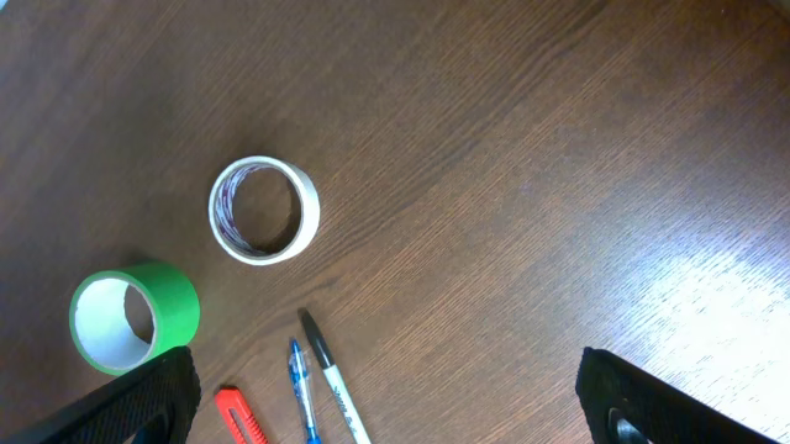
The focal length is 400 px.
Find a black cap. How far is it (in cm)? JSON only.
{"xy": [316, 341], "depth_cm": 34.5}
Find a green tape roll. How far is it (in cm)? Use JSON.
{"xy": [111, 347], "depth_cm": 35.6}
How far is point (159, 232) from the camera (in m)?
0.375
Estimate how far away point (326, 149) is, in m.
0.343
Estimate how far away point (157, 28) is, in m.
0.365
